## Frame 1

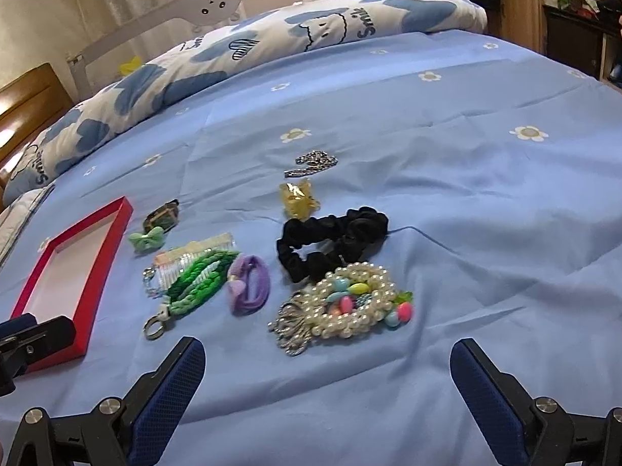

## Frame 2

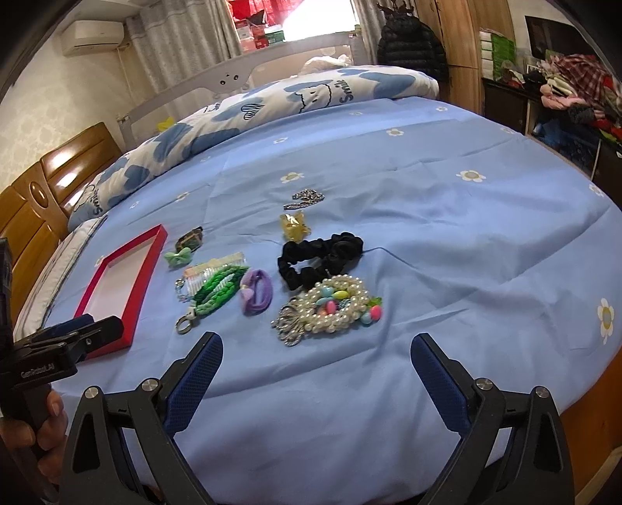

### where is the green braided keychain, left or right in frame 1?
Left.

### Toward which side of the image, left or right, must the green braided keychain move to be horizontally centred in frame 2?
Right.

